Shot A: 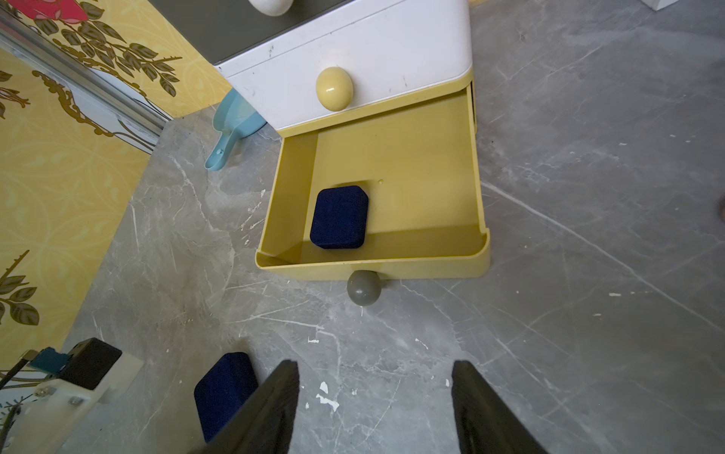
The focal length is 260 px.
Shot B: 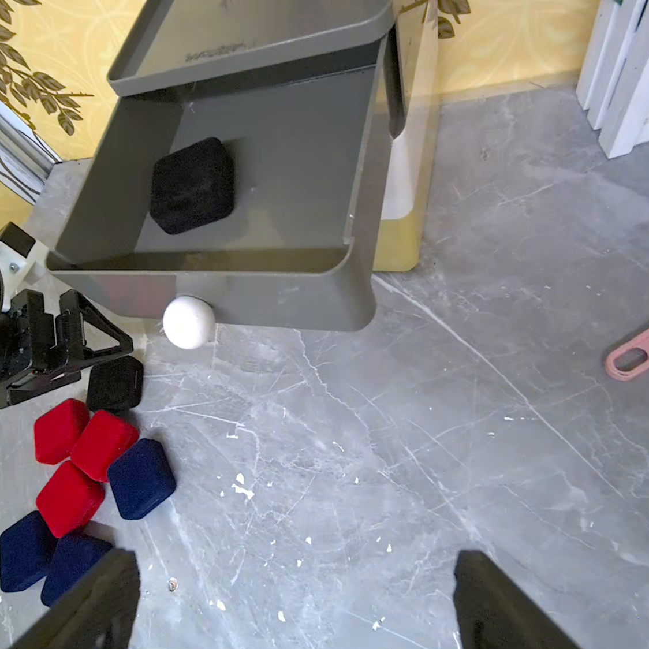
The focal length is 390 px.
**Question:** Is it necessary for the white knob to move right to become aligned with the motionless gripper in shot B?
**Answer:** yes

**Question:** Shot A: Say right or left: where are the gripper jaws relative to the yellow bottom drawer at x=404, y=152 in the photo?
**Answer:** left

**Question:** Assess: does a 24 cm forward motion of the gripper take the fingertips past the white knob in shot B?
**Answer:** yes

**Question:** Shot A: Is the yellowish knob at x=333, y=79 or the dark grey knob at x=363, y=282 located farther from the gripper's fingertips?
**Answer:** the yellowish knob

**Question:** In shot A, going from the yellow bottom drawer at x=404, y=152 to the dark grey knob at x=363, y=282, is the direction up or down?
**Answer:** down

